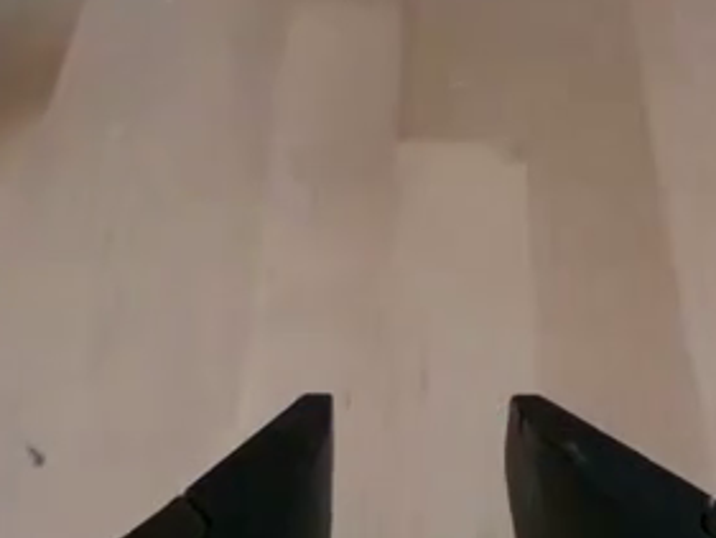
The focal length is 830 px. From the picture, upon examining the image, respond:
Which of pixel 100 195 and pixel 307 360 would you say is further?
pixel 100 195

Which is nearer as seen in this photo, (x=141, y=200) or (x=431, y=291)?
(x=431, y=291)

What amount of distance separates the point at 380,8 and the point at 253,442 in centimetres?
30.1

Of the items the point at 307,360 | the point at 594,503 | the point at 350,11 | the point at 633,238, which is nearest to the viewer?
the point at 594,503

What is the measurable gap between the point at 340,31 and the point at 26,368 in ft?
0.612

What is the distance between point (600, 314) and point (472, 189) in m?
0.065

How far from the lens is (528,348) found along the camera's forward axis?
0.883 ft

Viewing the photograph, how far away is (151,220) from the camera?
302 millimetres

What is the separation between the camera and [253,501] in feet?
0.238

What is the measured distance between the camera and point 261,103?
0.332 m

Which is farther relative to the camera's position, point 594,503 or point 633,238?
point 633,238

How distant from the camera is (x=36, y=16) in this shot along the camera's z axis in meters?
0.365

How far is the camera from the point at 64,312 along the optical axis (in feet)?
0.928

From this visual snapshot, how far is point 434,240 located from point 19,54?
0.200 m

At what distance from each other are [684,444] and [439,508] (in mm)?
77

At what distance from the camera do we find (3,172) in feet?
1.044

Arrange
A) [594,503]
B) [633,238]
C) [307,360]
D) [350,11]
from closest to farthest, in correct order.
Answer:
[594,503] < [307,360] < [633,238] < [350,11]

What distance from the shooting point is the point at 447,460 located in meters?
0.250

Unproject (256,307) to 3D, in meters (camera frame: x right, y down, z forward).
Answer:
(-0.035, 0.013, 0.281)

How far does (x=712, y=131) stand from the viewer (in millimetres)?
314

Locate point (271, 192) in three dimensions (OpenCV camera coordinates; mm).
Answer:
(-32, -28, 307)

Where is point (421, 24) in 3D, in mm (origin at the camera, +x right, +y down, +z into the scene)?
(27, -103, 351)

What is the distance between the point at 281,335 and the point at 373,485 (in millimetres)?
59
